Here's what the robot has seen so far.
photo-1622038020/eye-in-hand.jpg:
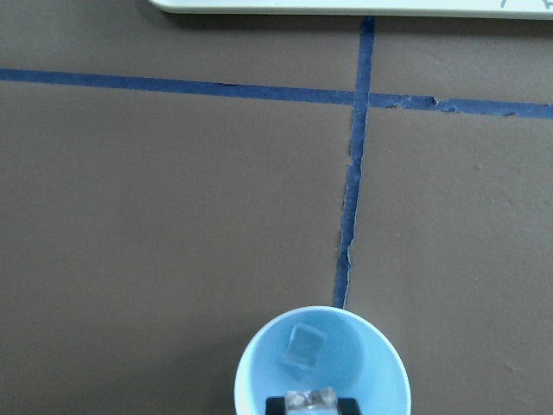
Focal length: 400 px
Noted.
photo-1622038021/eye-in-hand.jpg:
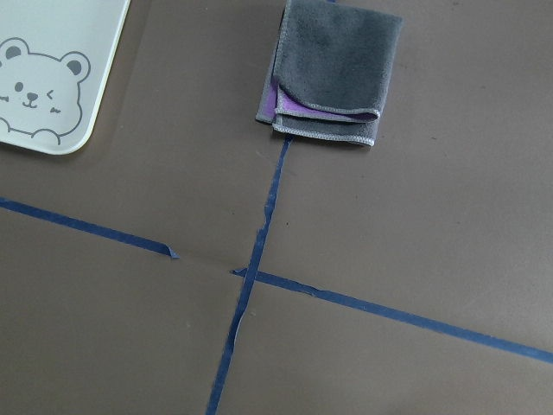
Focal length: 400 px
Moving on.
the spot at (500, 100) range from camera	15.8in
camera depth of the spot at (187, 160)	15.9in
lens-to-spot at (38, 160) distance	16.0in
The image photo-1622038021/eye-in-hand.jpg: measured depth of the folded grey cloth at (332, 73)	15.6in
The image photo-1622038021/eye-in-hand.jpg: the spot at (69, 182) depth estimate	15.9in
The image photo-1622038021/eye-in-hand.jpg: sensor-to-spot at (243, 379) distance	15.2in
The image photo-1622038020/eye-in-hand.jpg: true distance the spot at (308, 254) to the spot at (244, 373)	3.8in
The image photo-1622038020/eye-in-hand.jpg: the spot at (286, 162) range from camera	10.8in
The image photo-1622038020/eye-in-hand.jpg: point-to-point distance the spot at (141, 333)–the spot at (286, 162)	6.0in
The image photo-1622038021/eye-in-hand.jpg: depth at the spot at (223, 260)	15.6in
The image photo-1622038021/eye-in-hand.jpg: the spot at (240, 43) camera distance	16.3in
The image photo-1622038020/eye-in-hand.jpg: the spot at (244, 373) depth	7.5in
